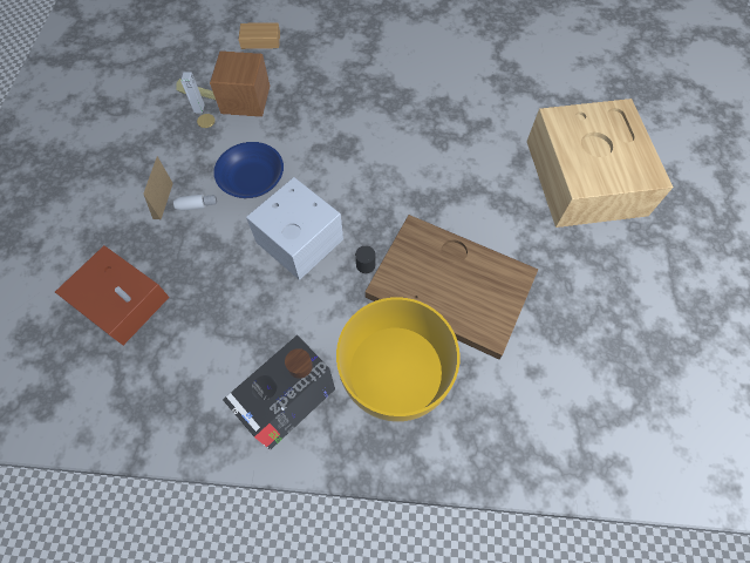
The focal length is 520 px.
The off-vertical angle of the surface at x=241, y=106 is 0 deg.
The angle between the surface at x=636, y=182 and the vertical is 90 deg.
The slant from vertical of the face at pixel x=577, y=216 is 0 deg.
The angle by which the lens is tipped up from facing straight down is 26 deg.
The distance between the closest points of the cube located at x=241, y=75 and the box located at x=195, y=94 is 1 in.
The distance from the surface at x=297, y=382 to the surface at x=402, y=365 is 5 in.
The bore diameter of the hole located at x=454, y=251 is 1 in.
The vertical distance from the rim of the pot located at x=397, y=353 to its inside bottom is 2 in.
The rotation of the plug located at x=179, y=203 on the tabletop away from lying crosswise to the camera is 8 deg.
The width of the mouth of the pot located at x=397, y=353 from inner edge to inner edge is 4 in.
